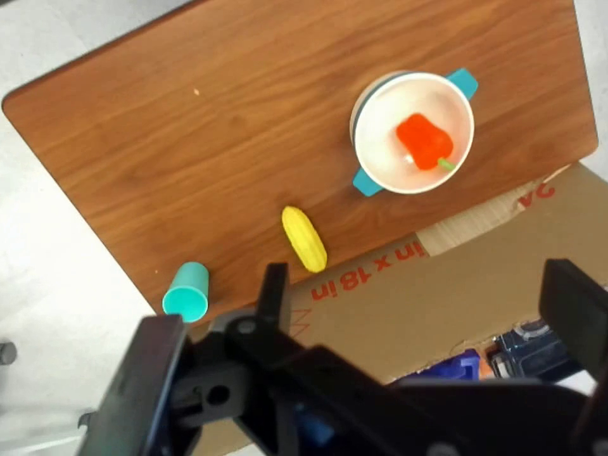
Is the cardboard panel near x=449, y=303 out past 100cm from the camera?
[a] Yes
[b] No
b
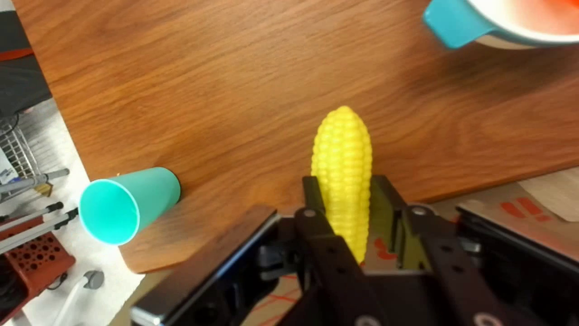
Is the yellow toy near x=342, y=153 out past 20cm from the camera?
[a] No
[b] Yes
a
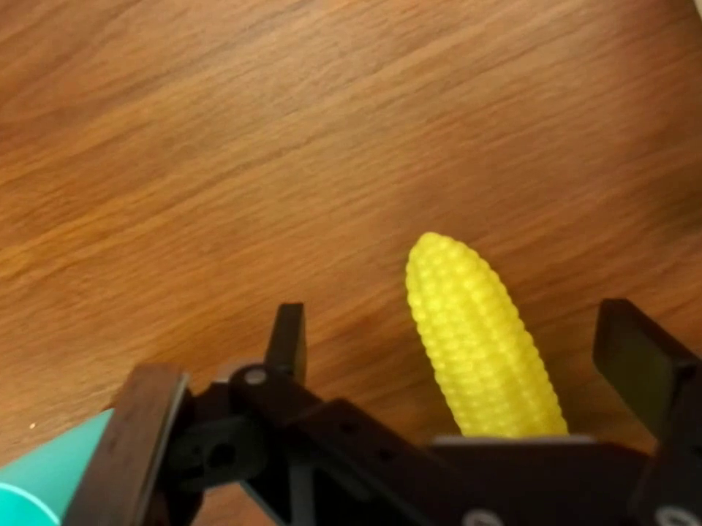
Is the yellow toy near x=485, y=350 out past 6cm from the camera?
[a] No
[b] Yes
b
